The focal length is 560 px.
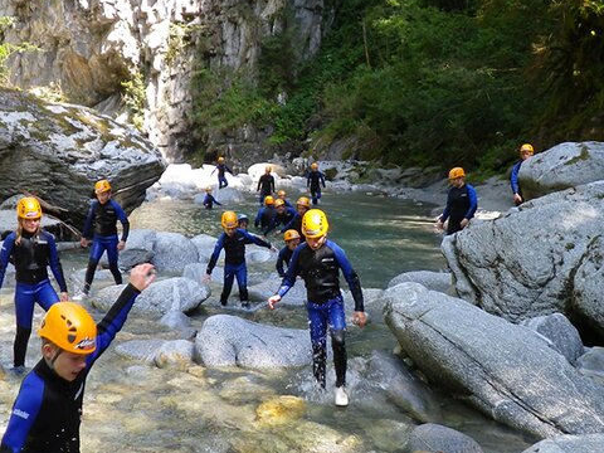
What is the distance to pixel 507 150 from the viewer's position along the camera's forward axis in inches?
873

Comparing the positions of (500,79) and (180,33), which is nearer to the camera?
(500,79)

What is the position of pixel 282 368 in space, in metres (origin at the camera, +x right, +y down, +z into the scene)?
(-0.25, 1.69, 6.70)

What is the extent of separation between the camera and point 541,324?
7129 mm

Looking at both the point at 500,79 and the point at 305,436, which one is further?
the point at 500,79

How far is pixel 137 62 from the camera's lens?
38625 millimetres

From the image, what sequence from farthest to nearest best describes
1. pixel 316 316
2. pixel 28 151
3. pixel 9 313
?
pixel 28 151 > pixel 9 313 > pixel 316 316

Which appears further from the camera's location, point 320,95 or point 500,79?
point 320,95

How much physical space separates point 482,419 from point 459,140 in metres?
20.8

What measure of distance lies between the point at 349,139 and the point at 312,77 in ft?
29.4

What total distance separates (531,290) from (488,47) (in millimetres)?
18303

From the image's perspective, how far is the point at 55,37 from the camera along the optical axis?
39449 millimetres

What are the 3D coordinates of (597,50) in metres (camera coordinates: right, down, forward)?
(8.26, -5.00, 17.07)

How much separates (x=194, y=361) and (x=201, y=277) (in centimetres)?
383

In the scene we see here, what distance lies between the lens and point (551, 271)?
25.5ft

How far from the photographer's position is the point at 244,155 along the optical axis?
1479 inches

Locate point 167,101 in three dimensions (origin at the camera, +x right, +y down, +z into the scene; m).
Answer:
(-9.63, -8.98, 38.93)

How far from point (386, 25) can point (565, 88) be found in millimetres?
12201

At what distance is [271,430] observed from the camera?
5139 millimetres

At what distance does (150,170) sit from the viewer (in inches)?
537

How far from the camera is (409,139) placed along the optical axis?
27064 mm

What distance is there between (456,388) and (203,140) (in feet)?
117

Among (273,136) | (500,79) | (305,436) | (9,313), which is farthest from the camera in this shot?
(273,136)
